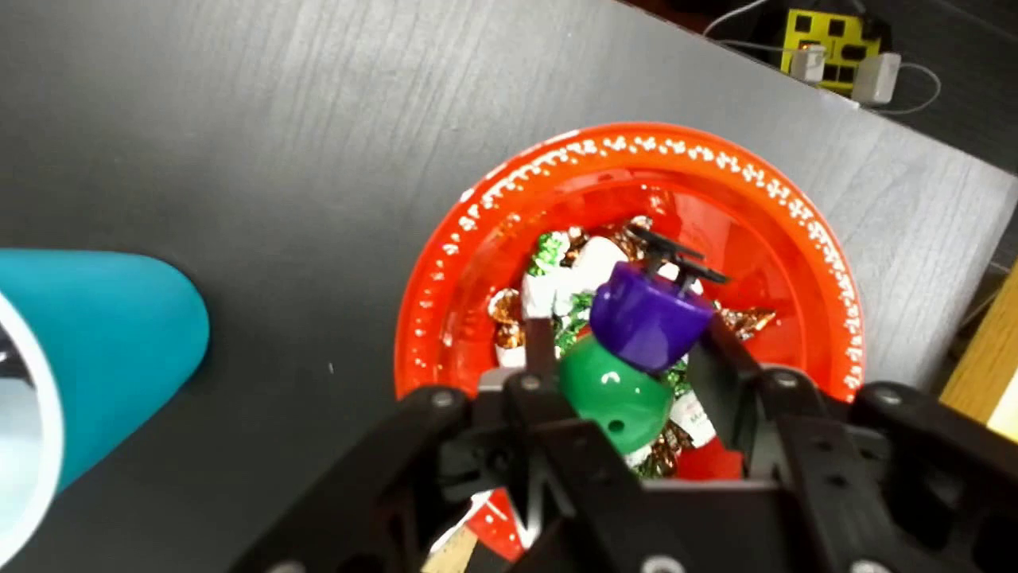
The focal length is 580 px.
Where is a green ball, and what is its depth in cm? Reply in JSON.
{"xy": [616, 396], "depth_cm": 14.9}
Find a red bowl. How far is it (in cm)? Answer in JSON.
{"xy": [609, 173], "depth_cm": 21.1}
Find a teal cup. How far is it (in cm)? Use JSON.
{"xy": [104, 317], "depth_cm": 17.4}
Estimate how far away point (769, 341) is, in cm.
23.6
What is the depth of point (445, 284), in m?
0.207
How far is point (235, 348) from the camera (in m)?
0.256
